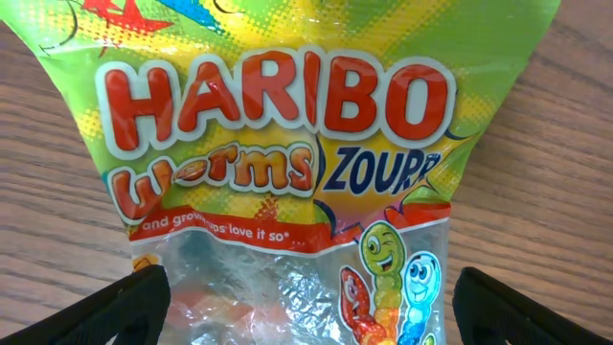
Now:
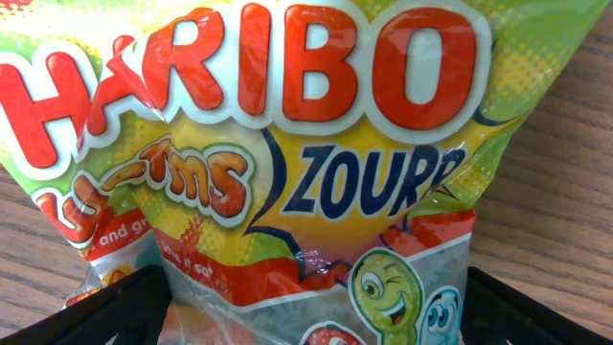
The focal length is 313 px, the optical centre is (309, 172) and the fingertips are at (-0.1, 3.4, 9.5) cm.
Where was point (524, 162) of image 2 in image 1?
[472, 171]
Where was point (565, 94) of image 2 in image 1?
[499, 119]
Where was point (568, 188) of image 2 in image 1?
[505, 190]
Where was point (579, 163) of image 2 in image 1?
[511, 171]
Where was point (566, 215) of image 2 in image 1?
[504, 210]
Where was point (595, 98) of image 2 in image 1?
[518, 123]
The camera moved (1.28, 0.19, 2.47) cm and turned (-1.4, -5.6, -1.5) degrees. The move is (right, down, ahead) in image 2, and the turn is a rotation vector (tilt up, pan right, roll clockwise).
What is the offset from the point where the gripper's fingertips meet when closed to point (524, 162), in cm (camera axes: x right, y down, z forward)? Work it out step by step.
Same point in image 1: (472, 171)
Lens distortion: small
With the camera's turn undone = (472, 171) rotated by (1.4, 5.6, 1.5) degrees = (513, 168)
Shift in x = 513 − 524 = -11 px
Pixels from centre = 513 − 309 = 204 px
Depth = (focal length × move right − pixels from centre × move ahead) / shift = (313 × 1.28 − 204 × 2.47) / (-11) = (400.64 − 503.88) / (-11) = -103.24 / (-11) = 9.4 cm
Right of the camera = (x − centre x) × depth / focal length = (524 − 309) × 9.4 / 313 = 6.5 cm
Down from the camera = (y − centre y) × depth / focal length = (162 − 172) × 9.4 / 313 = -0.3 cm
From the fingertips = (right, down, depth) − fingertips = (6.5, -0.3, 9.4) − (-0.1, 3.4, 9.5) = (6.6, -3.7, -0.1) cm
Is that point where the fingertips would close? no
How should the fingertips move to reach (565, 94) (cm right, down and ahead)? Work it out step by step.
Same point in image 1: (499, 119)
Lens distortion: small
With the camera's turn undone = (499, 119) rotated by (1.4, 5.6, 1.5) degrees = (546, 113)
Shift in x = 546 − 565 = -19 px
Pixels from centre = 546 − 309 = 237 px
Depth = (focal length × move right − pixels from centre × move ahead) / shift = (313 × 1.28 − 237 × 2.47) / (-19) = (400.64 − 585.39) / (-19) = -184.75 / (-19) = 9.7 cm
Right of the camera ≈ 8.1 cm
Down from the camera ≈ -2.5 cm
From the fingertips = (right, down, depth) − fingertips = (8.1, -2.5, 9.7) − (-0.1, 3.4, 9.5) = (8.2, -5.9, 0.2) cm
Is that point where the fingertips would close? no
